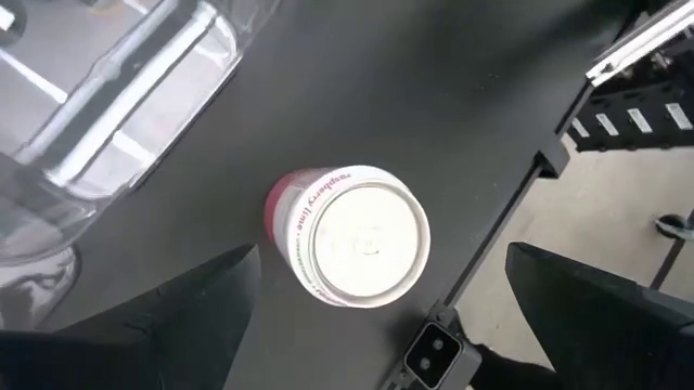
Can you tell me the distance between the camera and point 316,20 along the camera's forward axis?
24.5 centimetres

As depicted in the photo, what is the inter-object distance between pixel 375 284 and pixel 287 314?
0.427ft

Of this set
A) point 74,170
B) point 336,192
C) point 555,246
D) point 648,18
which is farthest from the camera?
point 555,246

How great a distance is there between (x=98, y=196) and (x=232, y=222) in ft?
0.261

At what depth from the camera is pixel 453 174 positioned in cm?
29.5

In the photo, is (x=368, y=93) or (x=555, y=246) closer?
(x=368, y=93)

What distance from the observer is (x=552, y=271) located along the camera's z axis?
0.086 m

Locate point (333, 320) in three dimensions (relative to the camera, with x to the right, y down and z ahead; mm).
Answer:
(-13, 93, 269)

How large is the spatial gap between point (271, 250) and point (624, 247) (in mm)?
1982

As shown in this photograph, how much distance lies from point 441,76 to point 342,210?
192 millimetres

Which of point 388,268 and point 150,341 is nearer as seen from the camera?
point 150,341

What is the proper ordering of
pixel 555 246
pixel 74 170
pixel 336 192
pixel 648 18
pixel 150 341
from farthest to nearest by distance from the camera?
pixel 555 246
pixel 648 18
pixel 74 170
pixel 336 192
pixel 150 341

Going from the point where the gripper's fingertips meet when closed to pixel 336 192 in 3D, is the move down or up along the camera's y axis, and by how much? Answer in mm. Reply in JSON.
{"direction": "up", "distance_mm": 22}

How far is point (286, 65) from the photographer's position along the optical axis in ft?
0.791

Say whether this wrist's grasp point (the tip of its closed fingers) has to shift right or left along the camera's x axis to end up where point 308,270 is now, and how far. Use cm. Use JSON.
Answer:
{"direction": "left", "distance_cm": 2.7}

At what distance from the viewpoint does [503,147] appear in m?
0.311

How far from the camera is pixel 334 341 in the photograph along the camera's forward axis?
0.271 metres

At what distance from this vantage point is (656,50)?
1.355 feet

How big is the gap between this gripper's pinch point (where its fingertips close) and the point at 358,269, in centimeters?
3.9

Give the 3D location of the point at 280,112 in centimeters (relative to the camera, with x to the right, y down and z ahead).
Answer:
(-4.8, -6.0, 24.2)

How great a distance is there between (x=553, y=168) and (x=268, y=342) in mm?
300

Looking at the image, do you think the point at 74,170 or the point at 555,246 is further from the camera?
the point at 555,246

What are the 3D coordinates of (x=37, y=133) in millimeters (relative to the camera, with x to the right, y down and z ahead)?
(-177, -37, 197)

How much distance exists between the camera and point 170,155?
22.2 centimetres

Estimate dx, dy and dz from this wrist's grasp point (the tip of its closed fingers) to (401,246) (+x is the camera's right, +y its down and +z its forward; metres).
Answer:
(0.012, 0.001, 0.042)

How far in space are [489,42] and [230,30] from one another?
0.209 metres

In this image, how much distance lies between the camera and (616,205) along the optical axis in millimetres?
1627
